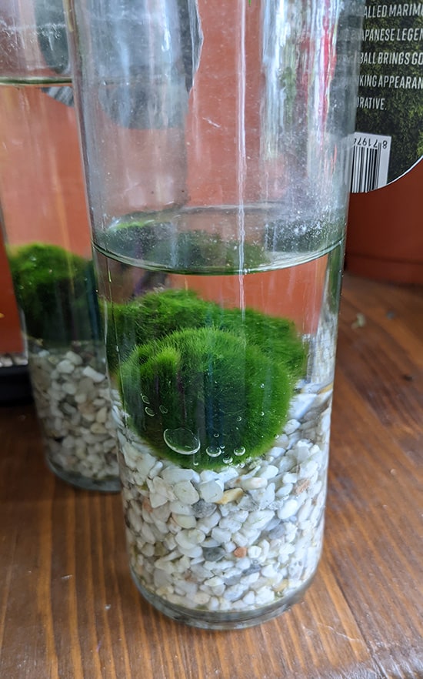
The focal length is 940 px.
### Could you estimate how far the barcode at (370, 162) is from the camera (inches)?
approx. 12.8 inches

